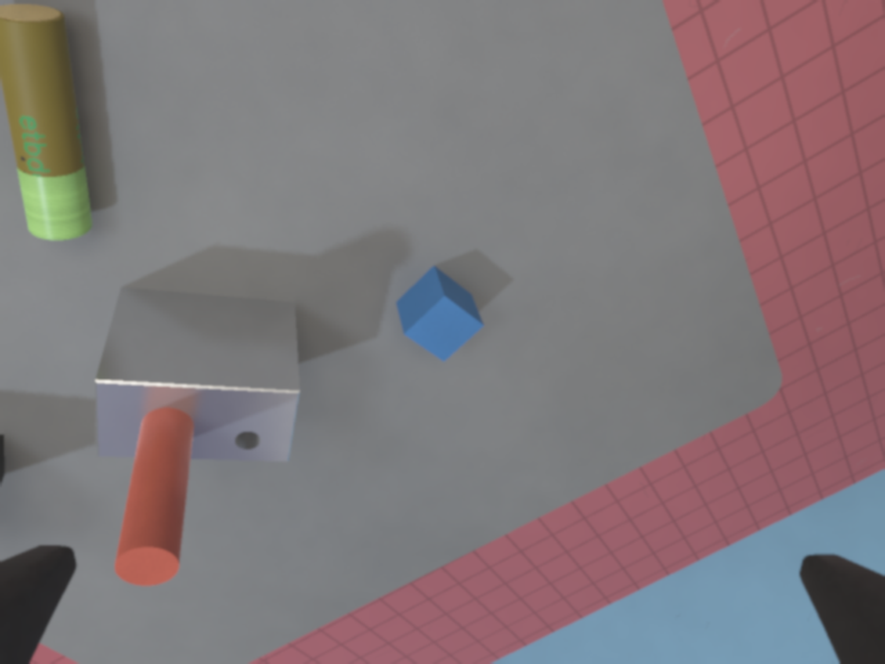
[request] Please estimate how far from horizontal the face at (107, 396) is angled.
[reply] 0 deg
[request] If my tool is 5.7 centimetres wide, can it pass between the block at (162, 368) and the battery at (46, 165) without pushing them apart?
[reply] Nope
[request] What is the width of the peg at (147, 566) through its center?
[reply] 1.6 centimetres
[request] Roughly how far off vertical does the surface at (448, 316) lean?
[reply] 90 deg
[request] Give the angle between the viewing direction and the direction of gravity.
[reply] 38 deg
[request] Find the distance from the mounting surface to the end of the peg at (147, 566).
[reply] 5.4 centimetres
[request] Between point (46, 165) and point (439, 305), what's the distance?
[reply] 13.1 centimetres
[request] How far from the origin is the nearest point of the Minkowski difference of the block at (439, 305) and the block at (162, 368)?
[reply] 3.8 centimetres
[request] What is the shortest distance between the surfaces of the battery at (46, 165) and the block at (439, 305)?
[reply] 10.9 centimetres
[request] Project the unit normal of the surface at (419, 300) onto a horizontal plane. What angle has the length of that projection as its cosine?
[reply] 0 deg
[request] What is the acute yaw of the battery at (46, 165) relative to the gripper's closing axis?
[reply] 82 deg
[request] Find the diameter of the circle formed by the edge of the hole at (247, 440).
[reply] 0.8 centimetres
